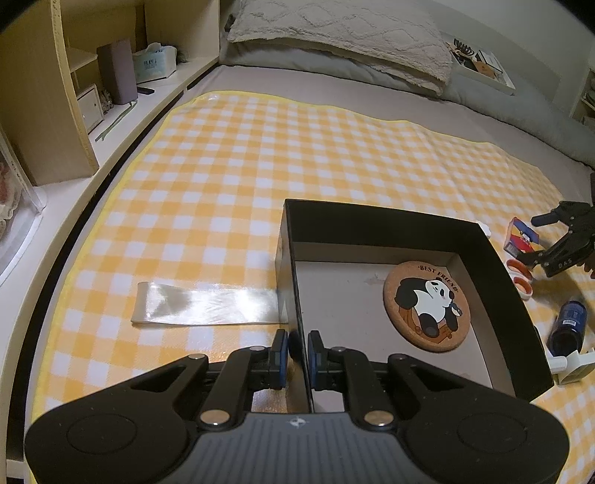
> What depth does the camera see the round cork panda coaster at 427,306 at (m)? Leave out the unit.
0.235
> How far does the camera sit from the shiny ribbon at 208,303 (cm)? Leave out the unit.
21.2
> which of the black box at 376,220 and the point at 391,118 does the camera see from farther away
point at 391,118
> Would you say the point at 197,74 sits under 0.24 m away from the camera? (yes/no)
No
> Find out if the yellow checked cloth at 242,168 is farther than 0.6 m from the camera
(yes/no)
No
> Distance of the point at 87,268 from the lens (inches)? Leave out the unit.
8.1
